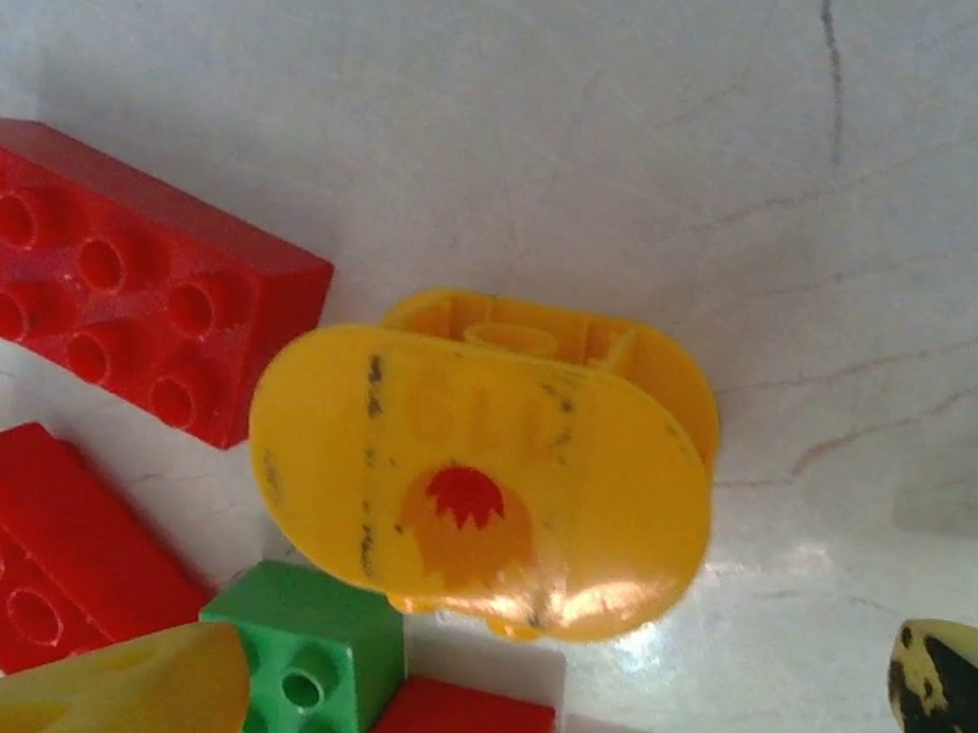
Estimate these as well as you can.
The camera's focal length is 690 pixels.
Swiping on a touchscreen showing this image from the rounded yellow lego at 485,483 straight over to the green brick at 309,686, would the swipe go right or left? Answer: left
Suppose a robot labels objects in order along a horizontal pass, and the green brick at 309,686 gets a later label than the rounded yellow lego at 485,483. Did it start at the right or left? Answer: right
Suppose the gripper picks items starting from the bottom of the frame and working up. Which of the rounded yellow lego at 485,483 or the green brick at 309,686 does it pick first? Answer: the green brick
